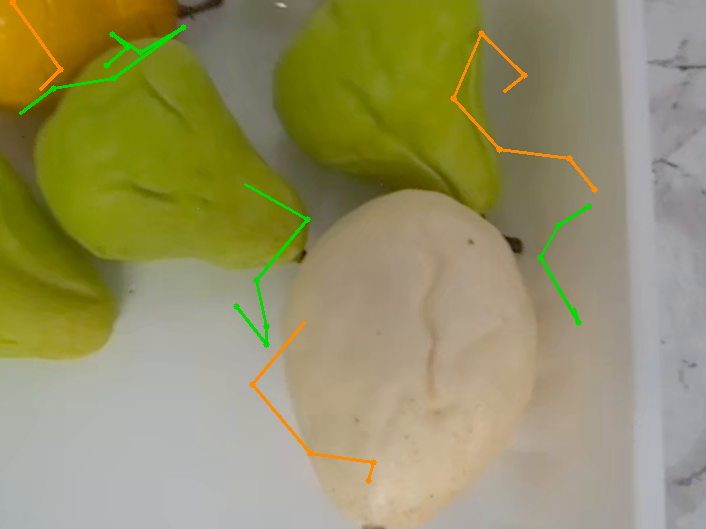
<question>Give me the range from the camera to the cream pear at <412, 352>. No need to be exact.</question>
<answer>Approximately 176 millimetres.</answer>
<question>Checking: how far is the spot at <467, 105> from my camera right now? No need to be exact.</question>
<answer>Approximately 214 millimetres.</answer>
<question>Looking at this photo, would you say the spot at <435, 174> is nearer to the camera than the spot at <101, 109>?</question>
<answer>No.</answer>
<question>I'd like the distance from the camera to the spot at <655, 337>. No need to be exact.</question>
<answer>Approximately 180 millimetres.</answer>
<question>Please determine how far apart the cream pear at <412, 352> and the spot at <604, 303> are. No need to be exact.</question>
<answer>Approximately 57 millimetres.</answer>
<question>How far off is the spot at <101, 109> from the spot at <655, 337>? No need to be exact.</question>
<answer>Approximately 155 millimetres.</answer>
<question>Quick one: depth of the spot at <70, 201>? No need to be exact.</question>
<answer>Approximately 183 millimetres.</answer>
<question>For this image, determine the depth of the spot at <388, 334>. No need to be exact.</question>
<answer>Approximately 177 millimetres.</answer>
